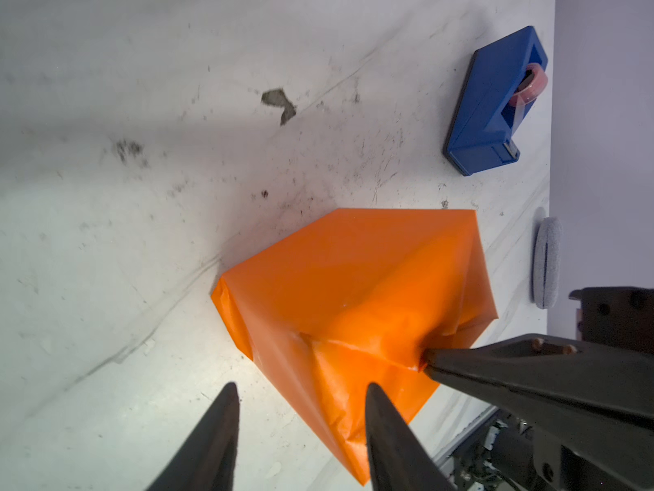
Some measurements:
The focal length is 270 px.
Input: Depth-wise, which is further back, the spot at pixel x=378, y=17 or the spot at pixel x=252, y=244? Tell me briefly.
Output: The spot at pixel x=378, y=17 is the more distant one.
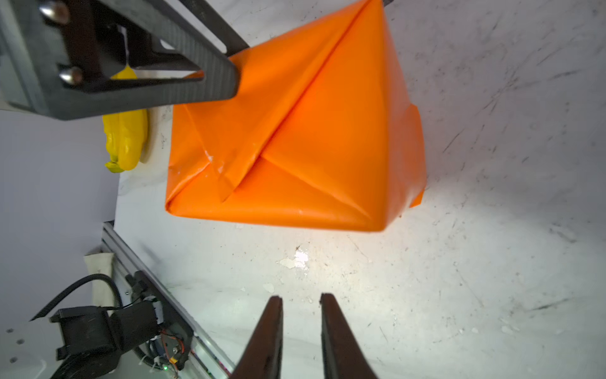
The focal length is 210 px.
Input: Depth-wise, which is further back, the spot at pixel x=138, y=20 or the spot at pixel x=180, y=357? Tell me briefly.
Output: The spot at pixel x=180, y=357 is the more distant one.
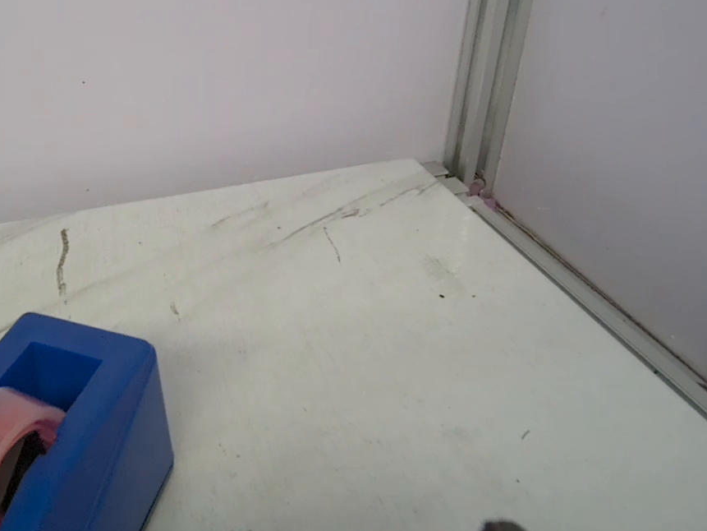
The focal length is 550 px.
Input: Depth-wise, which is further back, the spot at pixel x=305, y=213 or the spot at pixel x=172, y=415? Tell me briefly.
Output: The spot at pixel x=305, y=213 is the more distant one.
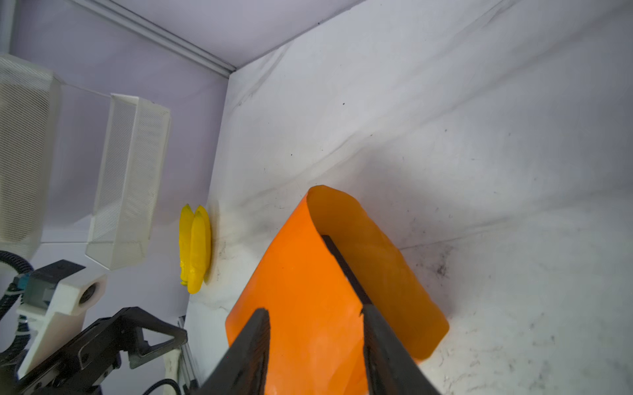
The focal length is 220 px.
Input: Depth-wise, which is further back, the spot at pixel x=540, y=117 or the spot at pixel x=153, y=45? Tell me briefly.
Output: The spot at pixel x=153, y=45 is the more distant one.
